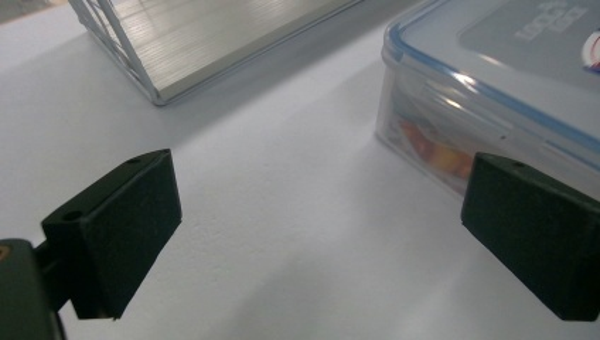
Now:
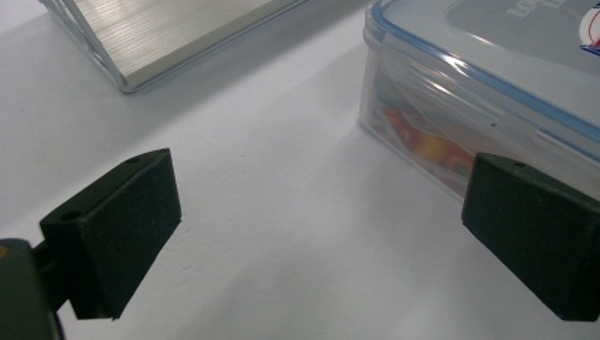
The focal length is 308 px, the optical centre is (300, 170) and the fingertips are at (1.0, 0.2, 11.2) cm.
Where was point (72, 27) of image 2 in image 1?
[111, 45]
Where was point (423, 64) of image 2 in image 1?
[437, 82]
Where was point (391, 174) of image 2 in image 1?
[406, 184]
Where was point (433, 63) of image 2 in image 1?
[446, 80]
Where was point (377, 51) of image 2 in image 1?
[394, 70]
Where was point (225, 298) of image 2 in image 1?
[252, 295]
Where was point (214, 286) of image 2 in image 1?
[241, 285]
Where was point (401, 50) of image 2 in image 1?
[417, 69]
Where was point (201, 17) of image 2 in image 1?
[228, 36]
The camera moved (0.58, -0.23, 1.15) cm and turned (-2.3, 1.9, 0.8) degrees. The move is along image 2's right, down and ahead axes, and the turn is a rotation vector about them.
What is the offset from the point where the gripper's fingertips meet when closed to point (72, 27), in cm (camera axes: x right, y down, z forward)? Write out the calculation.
In image 1: (111, 45)
Lens distortion: small
Corrected for the turn = (111, 45) rotated by (2.3, -1.9, -0.8) degrees = (91, 30)
Disparity in x = 91 - 72 = 19 px
Pixels from centre = 91 - 300 = -209 px
Depth = (focal length * move right - pixels from centre * move ahead) / disparity = (308 * 0.58 - (-209) * 1.15) / 19 = (178.64 - (-240.35)) / 19 = 418.99 / 19 = 22.1 cm
Right of the camera = (x - centre x) * depth / focal length = (72 - 300) * 22.1 / 308 = -16.4 cm
Down from the camera = (y - centre y) * depth / focal length = (27 - 170) * 22.1 / 308 = -10.3 cm
From the fingertips = (right, down, depth) - fingertips = (-16.4, -10.3, 22.1) - (1.0, 0.2, 11.2) = (-17.4, -10.5, 10.9) cm
Would the fingertips close on that exact spot? no
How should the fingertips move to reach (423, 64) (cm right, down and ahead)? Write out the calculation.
In image 1: (437, 82)
Lens distortion: small
Corrected for the turn = (437, 82) rotated by (2.3, -1.9, -0.8) degrees = (425, 68)
Disparity in y = 68 - 64 = 4 px, too small to triangulate
Depth by eye: about 13.0 cm
Right of the camera = (x - centre x) * depth / focal length = (423 - 300) * 13.0 / 308 = 5.2 cm
Down from the camera = (y - centre y) * depth / focal length = (64 - 170) * 13.0 / 308 = -4.5 cm
From the fingertips = (right, down, depth) - fingertips = (5.2, -4.5, 13.0) - (1.0, 0.2, 11.2) = (4.2, -4.7, 1.8) cm
Would the fingertips close on that exact spot? no
